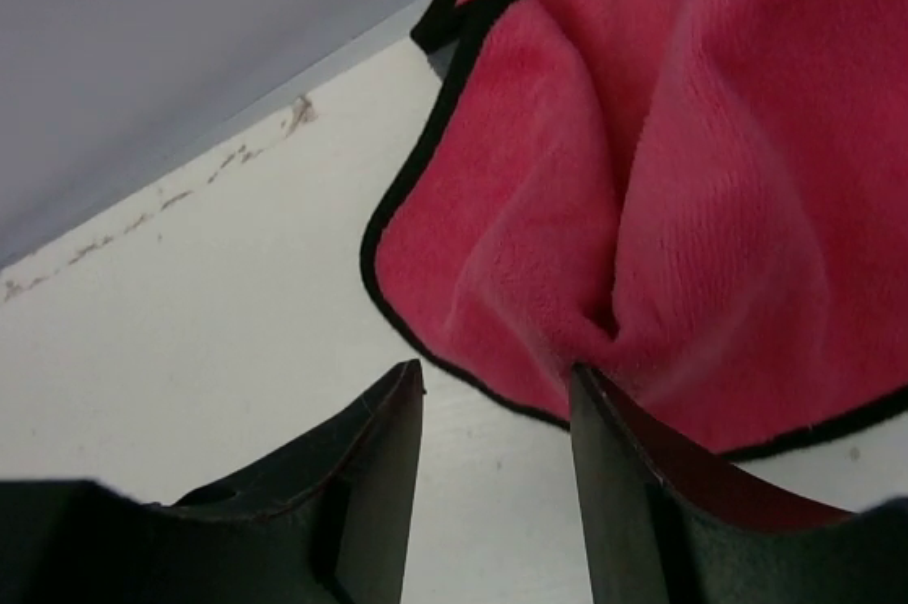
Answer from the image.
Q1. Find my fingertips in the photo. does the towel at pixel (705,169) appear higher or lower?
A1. higher

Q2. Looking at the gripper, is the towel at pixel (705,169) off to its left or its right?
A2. right

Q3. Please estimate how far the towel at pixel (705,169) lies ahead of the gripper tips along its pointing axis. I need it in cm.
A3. 2.5cm

